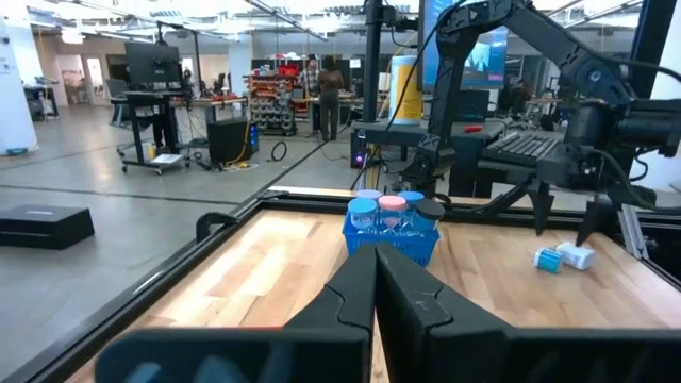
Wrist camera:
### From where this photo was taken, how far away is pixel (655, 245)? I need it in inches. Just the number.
26.3

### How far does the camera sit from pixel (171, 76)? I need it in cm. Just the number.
371.8

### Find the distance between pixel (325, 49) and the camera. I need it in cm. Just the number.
521.0

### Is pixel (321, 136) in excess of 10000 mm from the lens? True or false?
false

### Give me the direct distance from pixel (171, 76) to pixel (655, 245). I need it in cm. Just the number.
416.8

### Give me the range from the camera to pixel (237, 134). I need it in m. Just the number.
4.389

